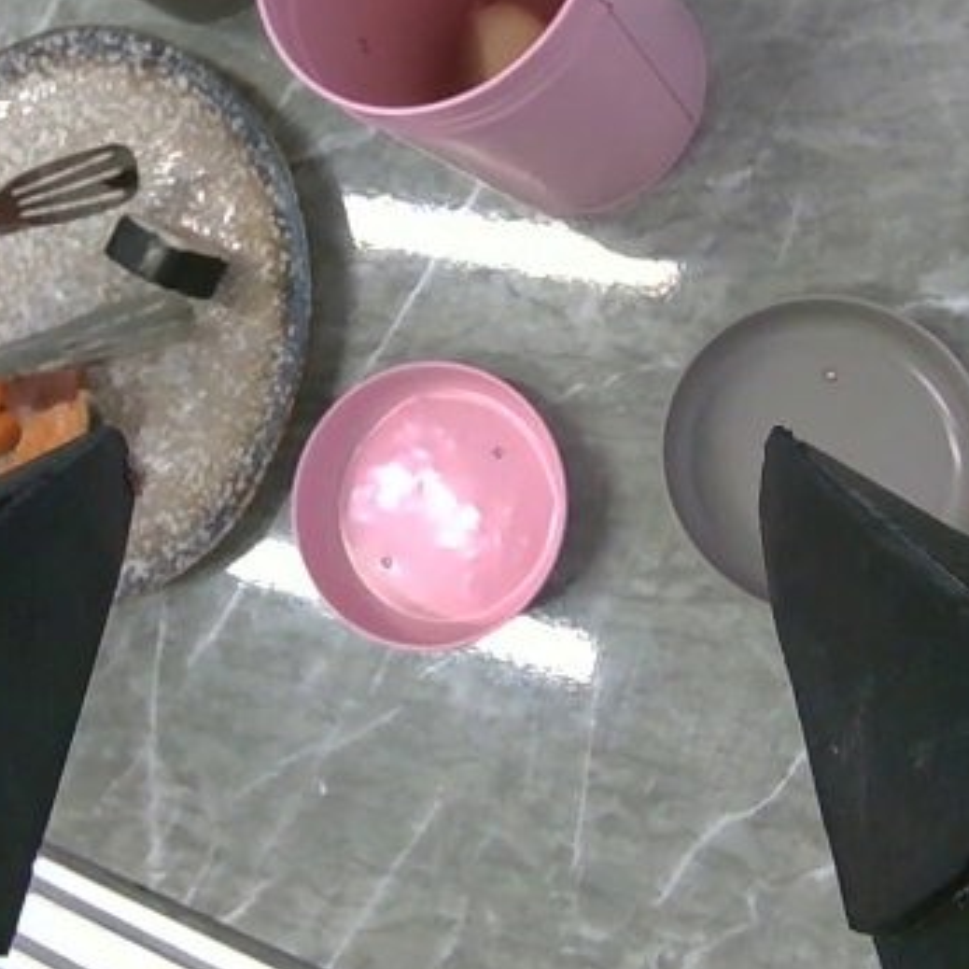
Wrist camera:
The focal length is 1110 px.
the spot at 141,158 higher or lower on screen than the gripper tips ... higher
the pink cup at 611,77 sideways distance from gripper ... 5 centimeters to the right
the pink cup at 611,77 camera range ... 34 centimeters
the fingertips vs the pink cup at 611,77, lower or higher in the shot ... lower
